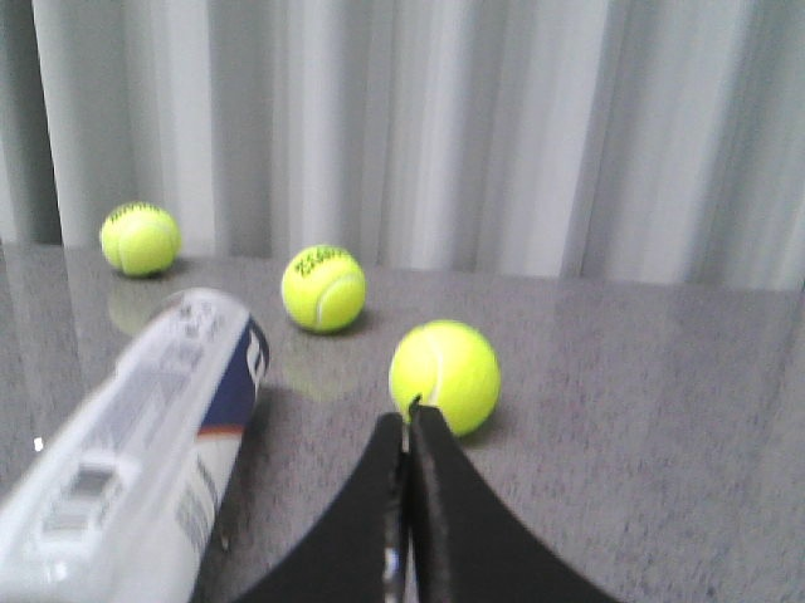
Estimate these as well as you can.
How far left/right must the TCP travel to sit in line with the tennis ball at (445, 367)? right: 0.022 m
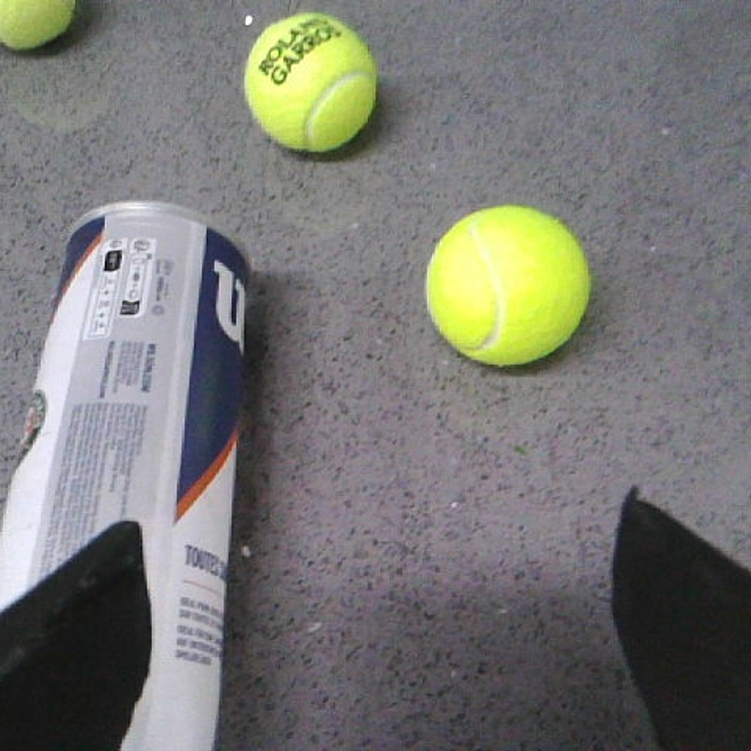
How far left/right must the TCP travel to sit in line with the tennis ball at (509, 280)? right: 0.050 m
